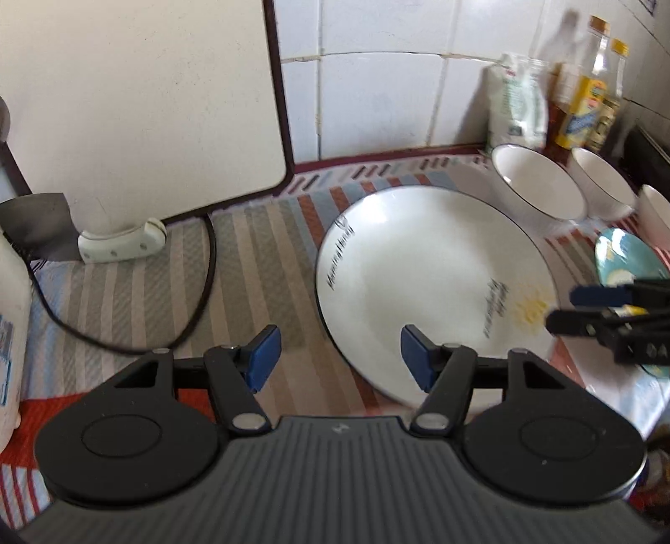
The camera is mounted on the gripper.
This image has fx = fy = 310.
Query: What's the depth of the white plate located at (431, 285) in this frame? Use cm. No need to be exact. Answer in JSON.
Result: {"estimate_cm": 26}
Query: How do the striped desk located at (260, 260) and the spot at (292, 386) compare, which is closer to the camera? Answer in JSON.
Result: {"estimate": "spot at (292, 386)"}
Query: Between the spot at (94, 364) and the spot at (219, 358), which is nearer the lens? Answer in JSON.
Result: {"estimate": "spot at (219, 358)"}
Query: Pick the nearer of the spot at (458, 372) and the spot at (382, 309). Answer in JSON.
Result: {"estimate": "spot at (458, 372)"}
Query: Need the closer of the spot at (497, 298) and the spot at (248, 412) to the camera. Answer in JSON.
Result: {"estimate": "spot at (248, 412)"}
